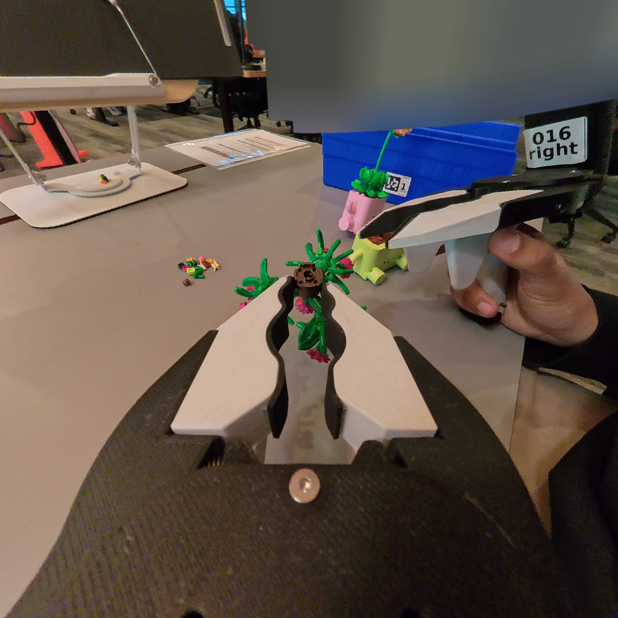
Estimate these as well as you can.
- Given the lime-green brick pot @ 378,264 and the toy-brick plant @ 316,331, return the one farther from the camera.
- The lime-green brick pot
- how much deeper in the frame is the point at 185,198 than the grey table @ 100,317
Report lengths in m. Round it.
- 0.18 m
- is the pink brick pot @ 362,207 further away than 0.16 m from cam
- Yes
- Along the viewing direction, how far away is the blue bin @ 418,157, in m? Round it.
- 0.37 m
